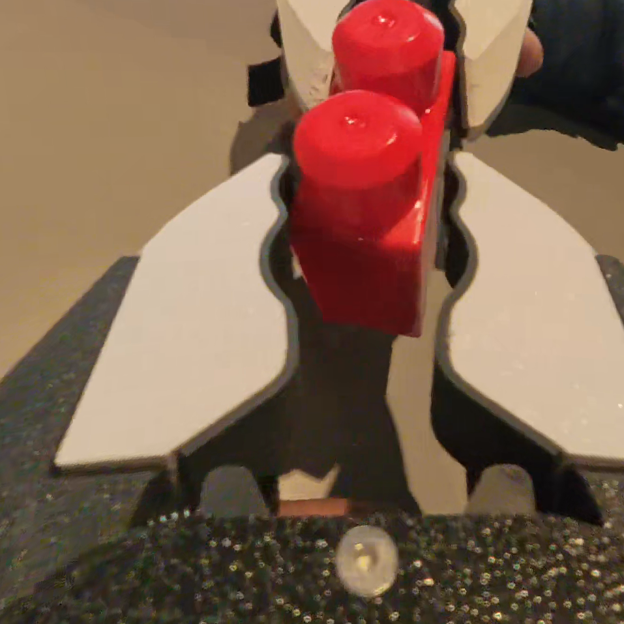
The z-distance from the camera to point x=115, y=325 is 84 mm.
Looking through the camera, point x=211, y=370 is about 77 mm away.
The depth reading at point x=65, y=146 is 215 mm.
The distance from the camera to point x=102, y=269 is 193 mm.
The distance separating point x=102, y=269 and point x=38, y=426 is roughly 129 mm.
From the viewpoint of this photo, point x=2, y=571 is 62 mm away.
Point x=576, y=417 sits 66 mm from the camera.
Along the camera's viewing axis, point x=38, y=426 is 73 mm out.
